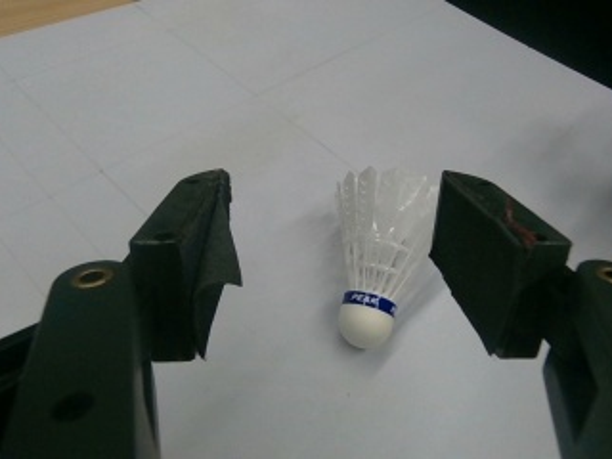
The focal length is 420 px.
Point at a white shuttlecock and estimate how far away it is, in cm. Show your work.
Location: (389, 199)
Opposite edges: (387, 173), (387, 337)
Size in the image = 337 - 173 = 164 px
Real size ≈ 7.5 cm
Distance from the camera = focal length · real size / size in the image = 420 · 7.5 / 164 = 19.2 cm
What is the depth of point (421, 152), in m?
0.296
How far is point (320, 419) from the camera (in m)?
0.178
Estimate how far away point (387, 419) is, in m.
0.183
